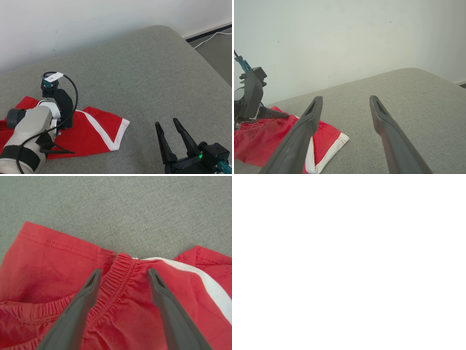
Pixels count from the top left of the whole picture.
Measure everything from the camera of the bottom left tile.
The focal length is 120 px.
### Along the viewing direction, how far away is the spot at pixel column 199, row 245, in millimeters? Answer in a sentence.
The estimated depth of the spot at pixel column 199, row 245 from the camera is 128 mm.

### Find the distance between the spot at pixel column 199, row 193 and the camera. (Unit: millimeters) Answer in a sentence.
The estimated depth of the spot at pixel column 199, row 193 from the camera is 137 mm.

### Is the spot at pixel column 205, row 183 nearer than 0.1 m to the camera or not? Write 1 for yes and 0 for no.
0

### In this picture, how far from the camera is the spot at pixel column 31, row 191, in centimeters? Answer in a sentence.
The camera sees the spot at pixel column 31, row 191 at a depth of 18.3 cm.

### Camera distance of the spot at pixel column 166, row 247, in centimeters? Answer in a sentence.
The spot at pixel column 166, row 247 sits 13.3 cm from the camera.

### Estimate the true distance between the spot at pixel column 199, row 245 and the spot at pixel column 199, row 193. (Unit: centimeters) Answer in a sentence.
Measured point to point, the spot at pixel column 199, row 245 and the spot at pixel column 199, row 193 are 6.9 cm apart.

